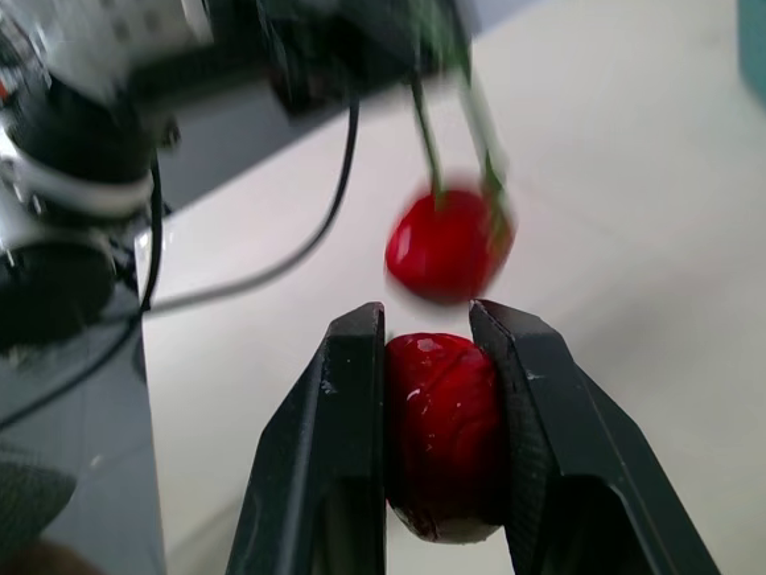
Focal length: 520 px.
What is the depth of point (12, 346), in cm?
25.0
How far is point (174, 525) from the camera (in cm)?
33.7
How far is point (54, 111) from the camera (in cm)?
21.1
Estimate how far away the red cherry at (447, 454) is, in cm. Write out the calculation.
Physical span ~ 3.0 cm
Edge pixels: (447, 335), (447, 542)
Span in the image = 542 - 335 = 207 px
Depth = focal length * physical span / span in the image = 520 * 3.0 / 207 = 7.5 cm
